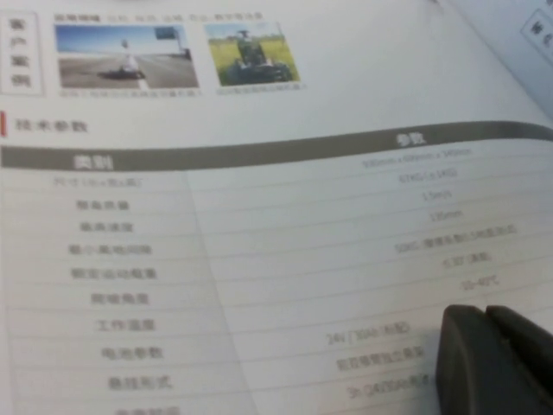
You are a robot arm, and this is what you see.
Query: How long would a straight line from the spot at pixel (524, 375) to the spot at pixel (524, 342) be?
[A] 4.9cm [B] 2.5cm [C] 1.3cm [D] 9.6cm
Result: C
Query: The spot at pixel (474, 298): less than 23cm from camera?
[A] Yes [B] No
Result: A
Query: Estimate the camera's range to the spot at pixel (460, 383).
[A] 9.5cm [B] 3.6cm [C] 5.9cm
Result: A
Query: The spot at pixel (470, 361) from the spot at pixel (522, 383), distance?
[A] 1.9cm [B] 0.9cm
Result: B
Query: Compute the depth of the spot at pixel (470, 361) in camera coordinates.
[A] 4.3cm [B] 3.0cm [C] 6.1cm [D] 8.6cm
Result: D
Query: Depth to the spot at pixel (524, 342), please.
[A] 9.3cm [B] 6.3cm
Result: A
